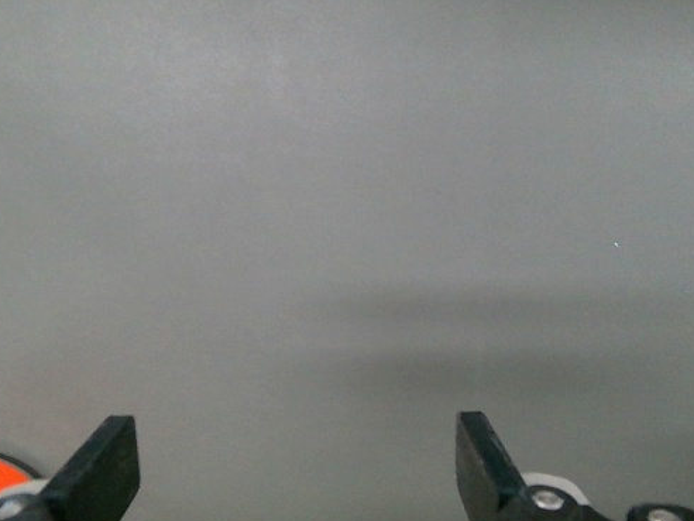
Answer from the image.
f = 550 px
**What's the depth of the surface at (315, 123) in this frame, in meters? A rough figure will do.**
Approximately 0.54 m

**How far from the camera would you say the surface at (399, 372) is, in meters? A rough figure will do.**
Approximately 0.59 m

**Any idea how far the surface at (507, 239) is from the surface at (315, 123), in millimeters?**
Approximately 228 mm

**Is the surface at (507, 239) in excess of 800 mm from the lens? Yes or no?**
No

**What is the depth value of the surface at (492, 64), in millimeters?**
Approximately 530 mm

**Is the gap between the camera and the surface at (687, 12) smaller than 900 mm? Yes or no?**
Yes

